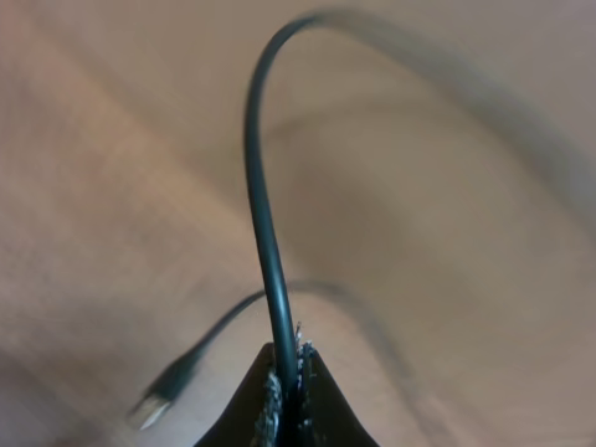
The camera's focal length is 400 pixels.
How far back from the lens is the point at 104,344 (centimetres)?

22.7 centimetres

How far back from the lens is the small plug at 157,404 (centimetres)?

22.4 centimetres

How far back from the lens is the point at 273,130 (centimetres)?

26.0 centimetres

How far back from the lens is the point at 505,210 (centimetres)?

20.9 centimetres

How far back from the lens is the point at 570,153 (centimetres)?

18.0 centimetres

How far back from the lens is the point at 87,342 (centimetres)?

22.4 centimetres

